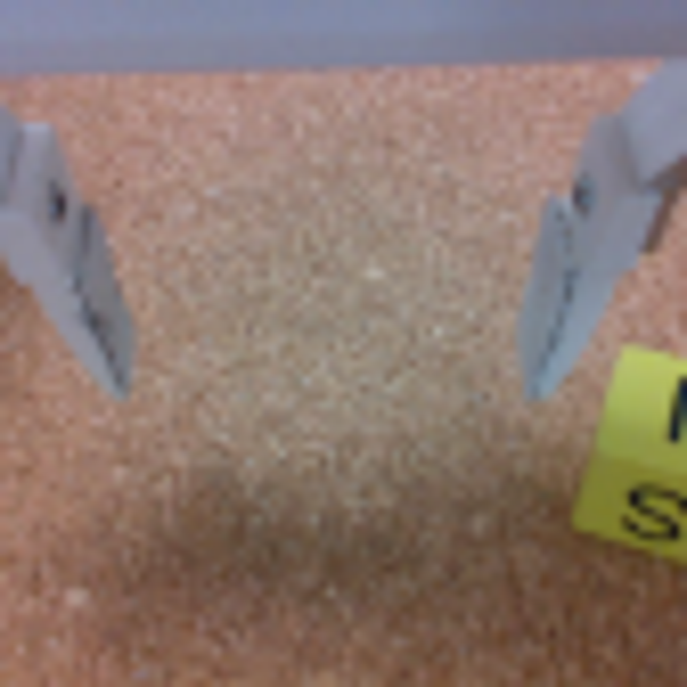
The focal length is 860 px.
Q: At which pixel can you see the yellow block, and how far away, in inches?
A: (642, 462), 7.6 in
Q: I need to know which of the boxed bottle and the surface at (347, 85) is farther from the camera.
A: no boxed bottle in this image
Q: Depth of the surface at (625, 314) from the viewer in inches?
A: 10.4 in
